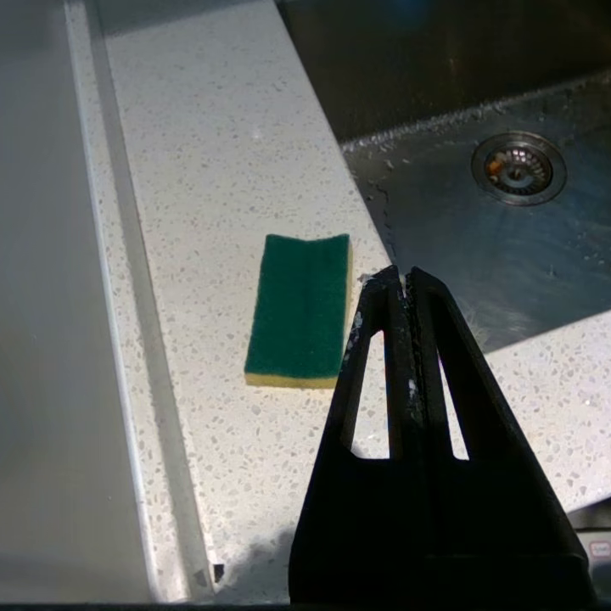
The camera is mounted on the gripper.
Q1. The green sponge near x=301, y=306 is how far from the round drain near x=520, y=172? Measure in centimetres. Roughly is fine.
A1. Roughly 48 cm.

